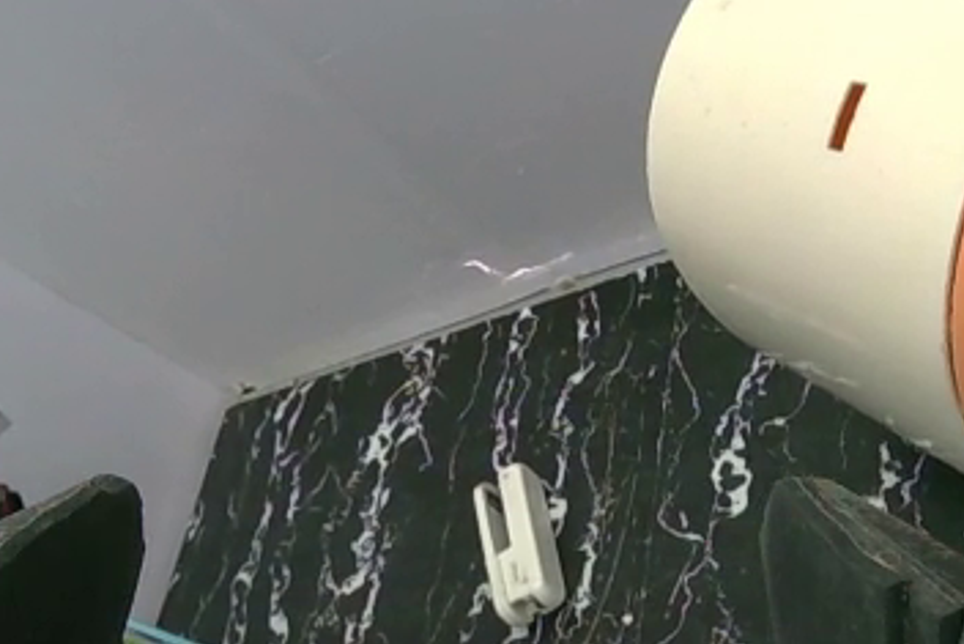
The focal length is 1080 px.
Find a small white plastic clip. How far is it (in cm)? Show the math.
Location: (527, 590)
Endpoints: (482, 552), (552, 538)
Span in pixels = sqrt((552 - 482)**2 + (552 - 538)**2) = 71 px
Physical span ~ 4.4 cm
Distance from the camera = focal length * physical span / span in pixels = 1080 * 4.4 / 71 = 66.9 cm
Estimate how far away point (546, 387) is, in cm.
75.3
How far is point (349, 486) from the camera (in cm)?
84.7
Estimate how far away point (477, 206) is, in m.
0.78
